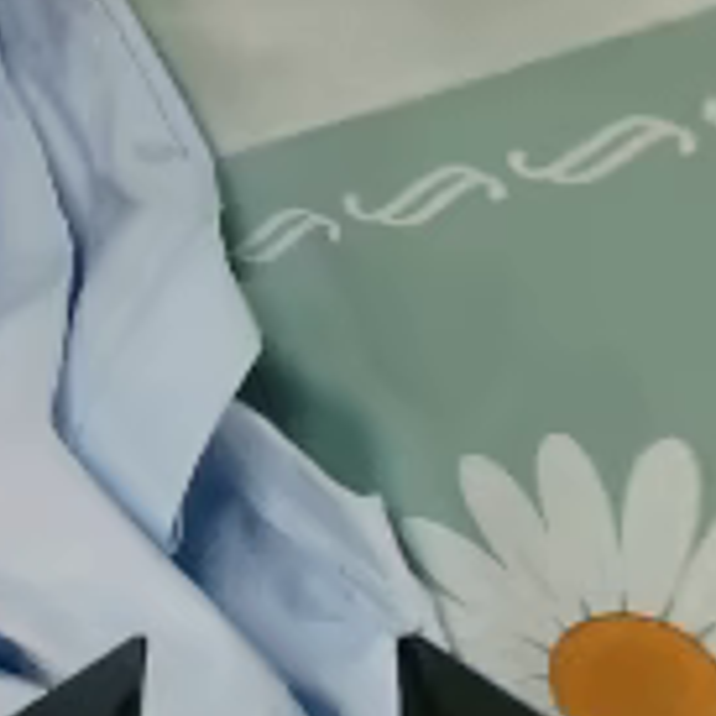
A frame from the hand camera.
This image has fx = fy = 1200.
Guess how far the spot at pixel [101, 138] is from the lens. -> 27.1 cm
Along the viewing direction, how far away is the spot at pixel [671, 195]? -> 22.7 cm
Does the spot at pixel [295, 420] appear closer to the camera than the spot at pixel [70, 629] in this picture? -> yep
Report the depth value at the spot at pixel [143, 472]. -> 29.4 cm
